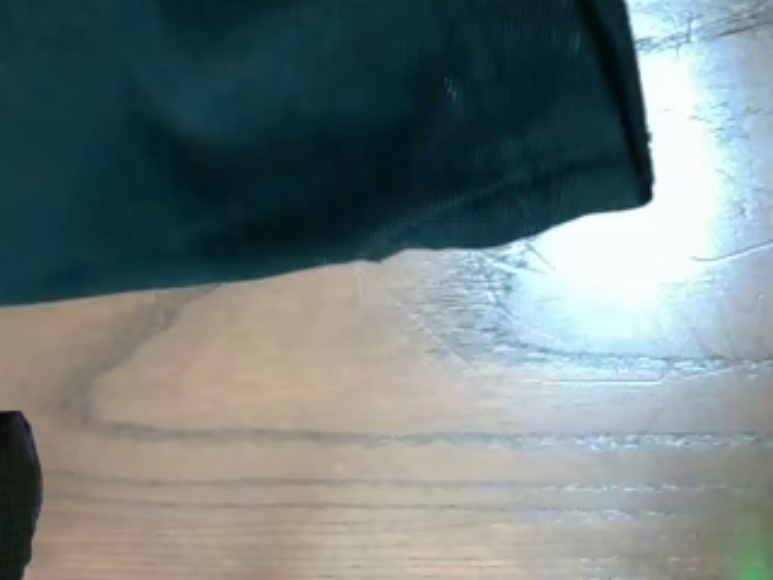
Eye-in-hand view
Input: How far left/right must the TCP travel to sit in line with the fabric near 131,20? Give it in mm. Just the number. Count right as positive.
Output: -51
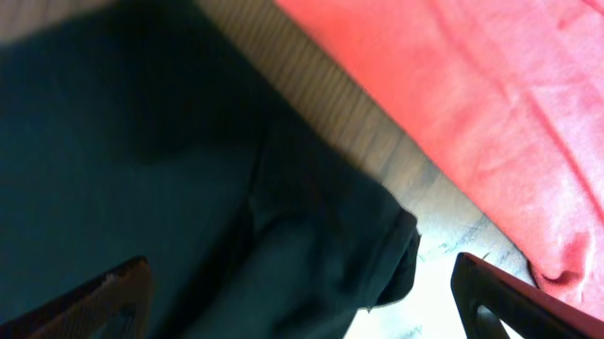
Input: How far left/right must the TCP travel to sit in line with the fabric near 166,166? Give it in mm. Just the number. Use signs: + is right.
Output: -76
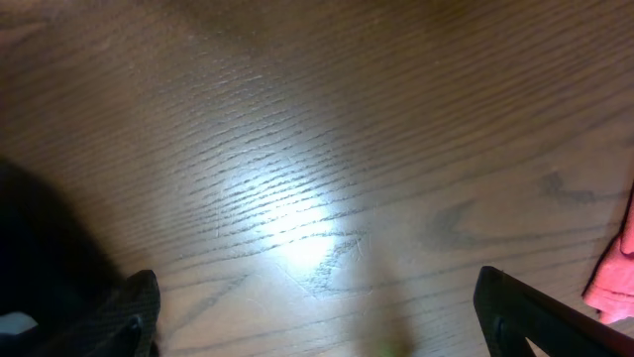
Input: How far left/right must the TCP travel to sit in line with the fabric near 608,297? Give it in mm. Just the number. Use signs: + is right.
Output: +223
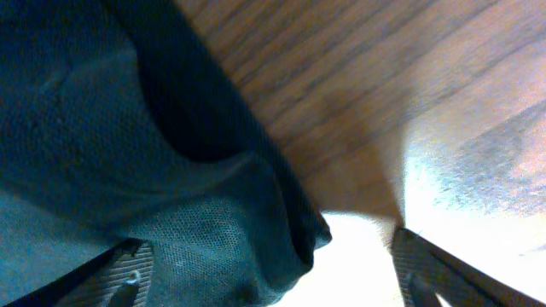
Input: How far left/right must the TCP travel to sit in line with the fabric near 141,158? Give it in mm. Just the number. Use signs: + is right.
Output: -35
